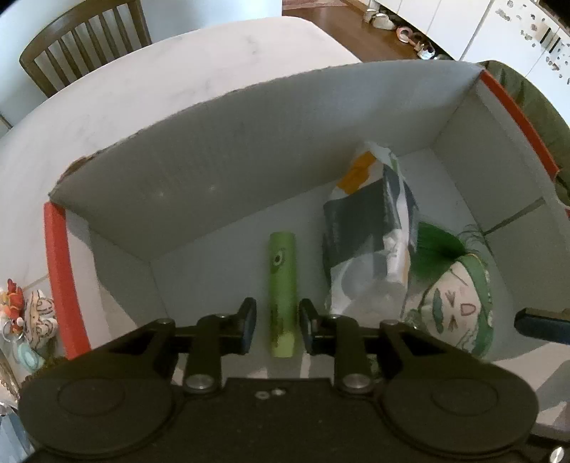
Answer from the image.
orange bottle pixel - Not in frame.
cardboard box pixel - (x=200, y=171)
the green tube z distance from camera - 15.1cm.
